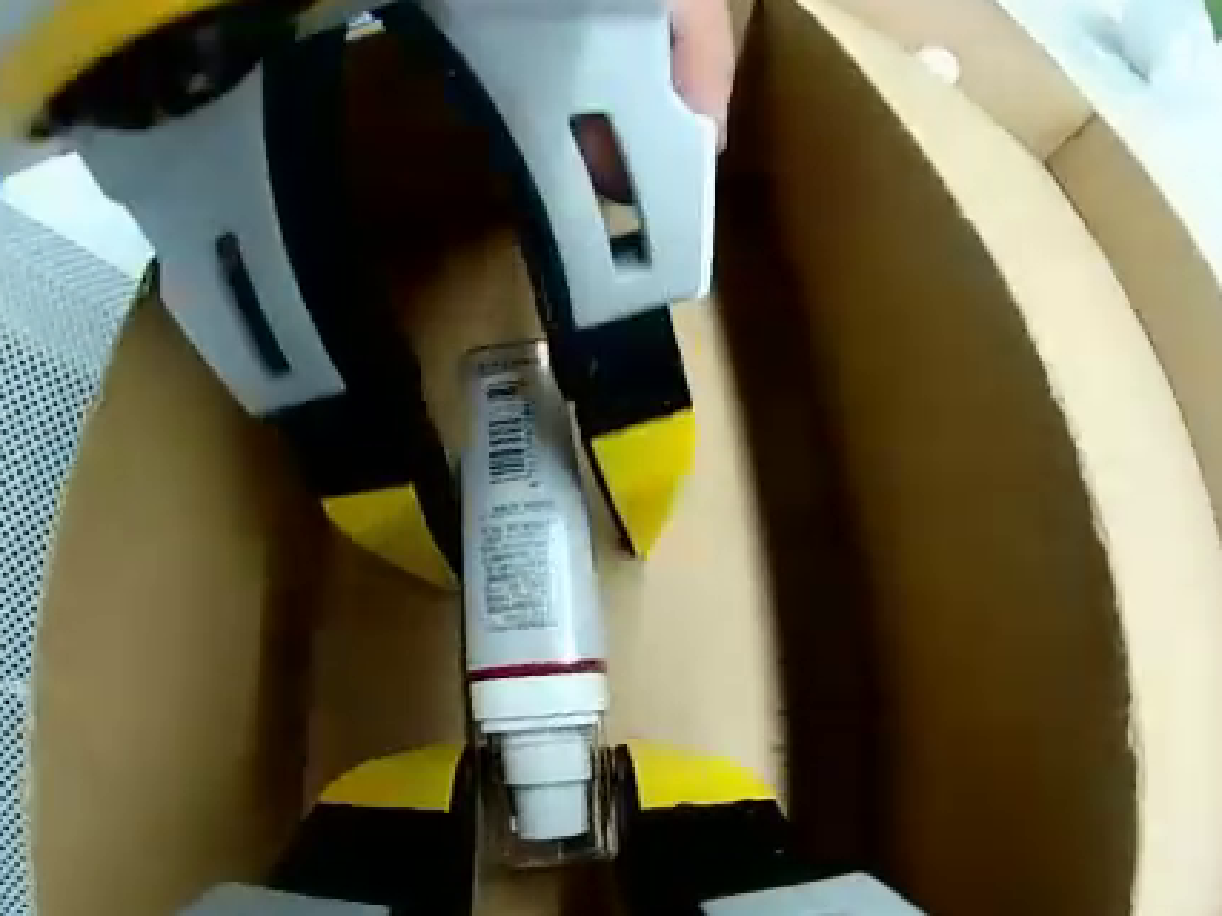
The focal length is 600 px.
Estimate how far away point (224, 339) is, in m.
0.090
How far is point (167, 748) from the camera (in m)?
0.097
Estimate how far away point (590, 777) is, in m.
0.114
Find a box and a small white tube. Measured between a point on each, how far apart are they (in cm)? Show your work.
Box: at (977, 579), depth ≈ 7.7 cm
Small white tube: at (530, 585), depth ≈ 12.5 cm
Gap across the image ≈ 7.2 cm
Depth gap = 12.5 - 7.7 = 4.8 cm
Total distance = sqrt(gap across the image^2 + depth gap^2) = sqrt(7.2^2 + 4.8^2) = 8.7 cm
